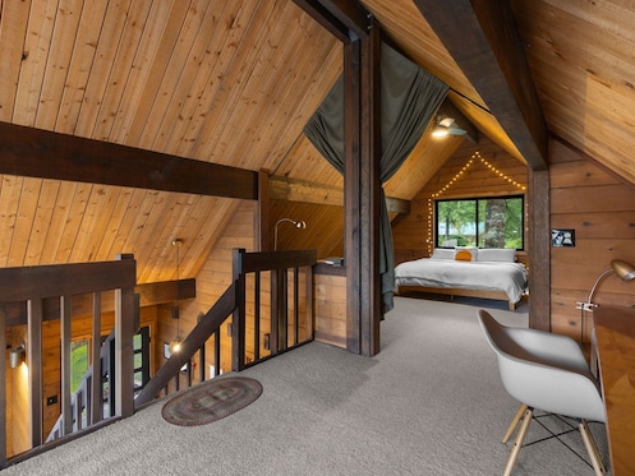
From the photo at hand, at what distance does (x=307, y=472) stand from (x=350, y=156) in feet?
7.57

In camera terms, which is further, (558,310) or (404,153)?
(404,153)

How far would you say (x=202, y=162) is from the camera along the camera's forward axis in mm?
3423

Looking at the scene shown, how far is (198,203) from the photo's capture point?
391 cm

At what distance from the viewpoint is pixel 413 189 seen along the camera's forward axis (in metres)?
7.74

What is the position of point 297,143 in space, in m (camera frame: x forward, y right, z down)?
(4.05, -0.24, -1.10)

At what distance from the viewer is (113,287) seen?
189cm

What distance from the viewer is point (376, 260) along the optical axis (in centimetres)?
299

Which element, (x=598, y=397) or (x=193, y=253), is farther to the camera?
(x=193, y=253)

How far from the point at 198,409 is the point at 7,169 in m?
2.00

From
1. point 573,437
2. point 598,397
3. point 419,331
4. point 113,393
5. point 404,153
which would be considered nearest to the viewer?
point 598,397

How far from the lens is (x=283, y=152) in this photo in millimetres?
4027

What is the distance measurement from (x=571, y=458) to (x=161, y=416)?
211 cm

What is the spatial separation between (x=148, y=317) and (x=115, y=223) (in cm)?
270

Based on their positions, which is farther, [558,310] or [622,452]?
[558,310]

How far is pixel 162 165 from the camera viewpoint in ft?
10.1

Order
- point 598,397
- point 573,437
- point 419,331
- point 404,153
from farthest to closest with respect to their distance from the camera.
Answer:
1. point 419,331
2. point 404,153
3. point 573,437
4. point 598,397

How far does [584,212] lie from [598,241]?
0.23m

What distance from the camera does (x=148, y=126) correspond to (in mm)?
2835

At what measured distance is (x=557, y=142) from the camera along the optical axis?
264 centimetres

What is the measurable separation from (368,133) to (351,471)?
237 centimetres

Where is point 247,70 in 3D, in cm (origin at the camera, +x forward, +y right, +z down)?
(294, -60, -142)

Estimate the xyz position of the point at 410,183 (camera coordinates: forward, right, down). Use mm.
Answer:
(7341, 1924, -1142)
